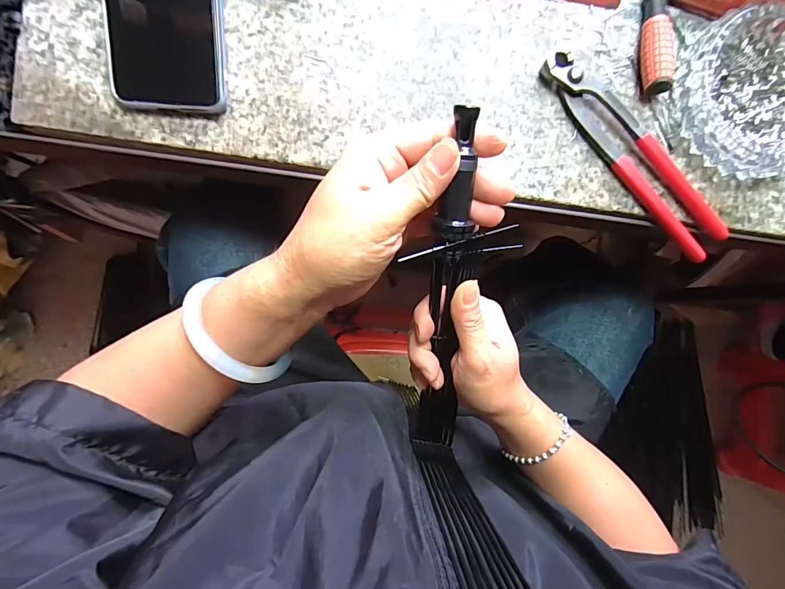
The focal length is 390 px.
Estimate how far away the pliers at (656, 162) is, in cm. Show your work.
Edge pixels: (557, 51), (719, 241)
Physical size across the line of sight ≈ 19.8 cm
Apparent size = sqrt((719 - 557)^2 + (241 - 51)^2) = 250 px
Depth = focal length * physical size / apparent size = 390 * 19.8 / 250 = 30.9 cm
